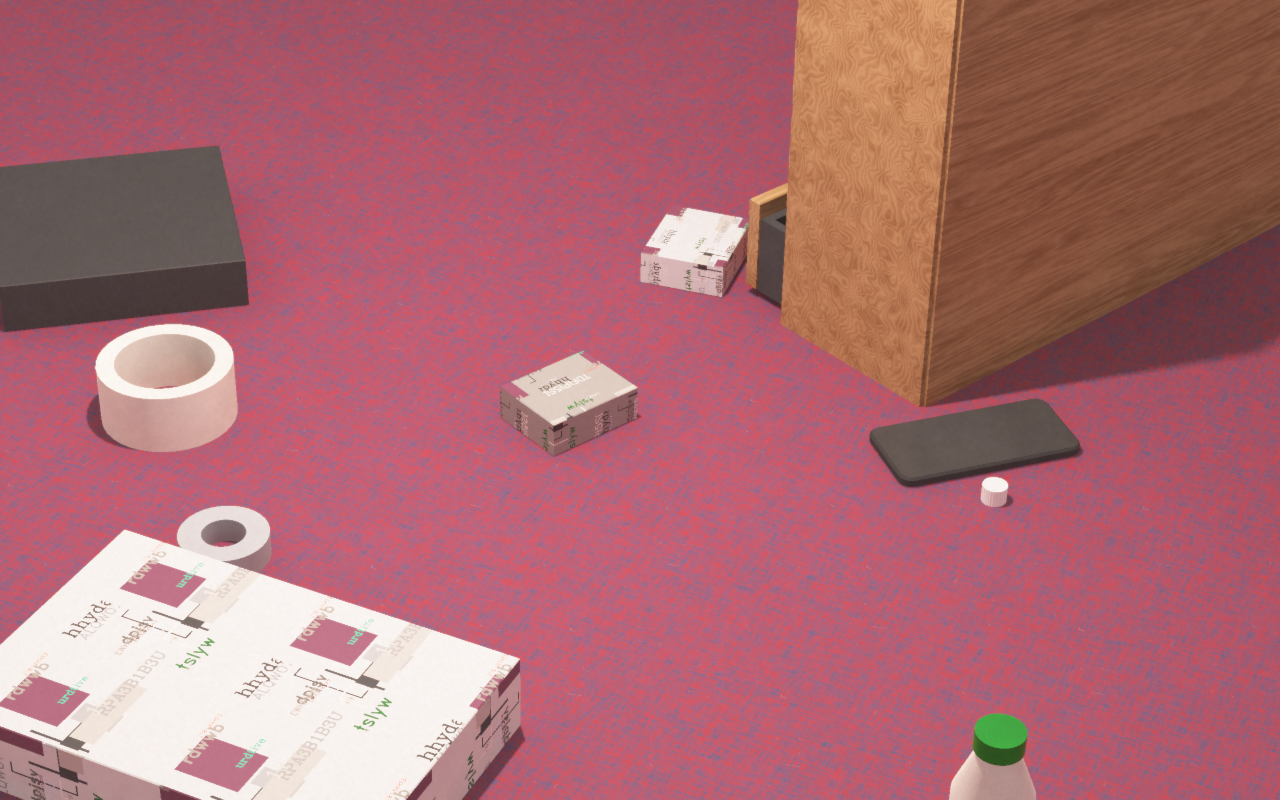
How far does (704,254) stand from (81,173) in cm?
53.6

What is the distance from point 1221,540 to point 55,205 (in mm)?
985

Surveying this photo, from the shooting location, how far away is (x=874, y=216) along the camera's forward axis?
6.540 feet

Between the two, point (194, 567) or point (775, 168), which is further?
point (775, 168)

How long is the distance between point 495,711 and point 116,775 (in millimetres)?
240

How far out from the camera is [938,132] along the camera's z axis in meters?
1.905

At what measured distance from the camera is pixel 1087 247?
208.9 cm

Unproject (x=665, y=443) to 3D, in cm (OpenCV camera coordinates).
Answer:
(1.9, 3.3, 198.8)

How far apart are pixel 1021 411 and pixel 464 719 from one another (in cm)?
58.6

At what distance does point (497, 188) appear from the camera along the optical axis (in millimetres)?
2307

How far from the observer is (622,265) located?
86.71 inches

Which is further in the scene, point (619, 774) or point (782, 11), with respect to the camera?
point (782, 11)

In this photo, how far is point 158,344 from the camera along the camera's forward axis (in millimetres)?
2018

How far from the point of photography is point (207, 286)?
2.121m

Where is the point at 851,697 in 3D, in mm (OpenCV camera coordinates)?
(141, 198, 1748)

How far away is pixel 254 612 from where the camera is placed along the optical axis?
1.721 metres

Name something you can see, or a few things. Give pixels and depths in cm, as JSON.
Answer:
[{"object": "phone", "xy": [973, 442], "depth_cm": 198.2}, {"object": "box", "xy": [568, 402], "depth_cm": 198.0}]

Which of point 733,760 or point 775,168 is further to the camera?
point 775,168
